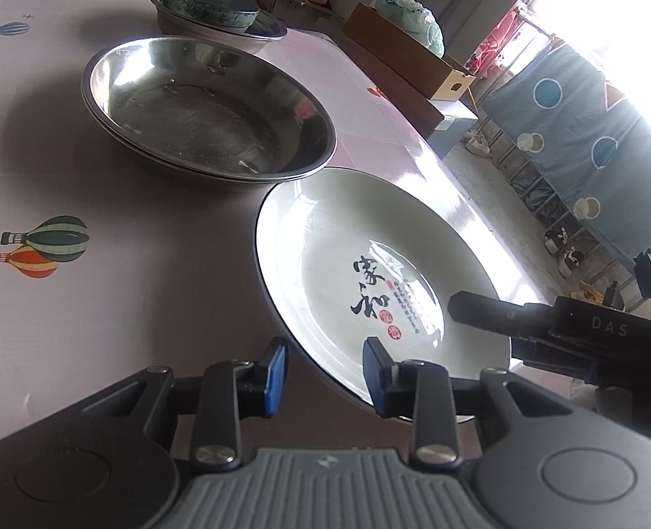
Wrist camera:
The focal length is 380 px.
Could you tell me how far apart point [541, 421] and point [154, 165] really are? Roughly 0.207 meters.
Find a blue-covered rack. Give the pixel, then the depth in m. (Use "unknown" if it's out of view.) [624, 141], 1.616 meters
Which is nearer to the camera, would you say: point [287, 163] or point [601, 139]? Point [287, 163].
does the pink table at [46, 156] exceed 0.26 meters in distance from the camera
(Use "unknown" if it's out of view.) Nope.
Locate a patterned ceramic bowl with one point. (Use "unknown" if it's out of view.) [212, 6]
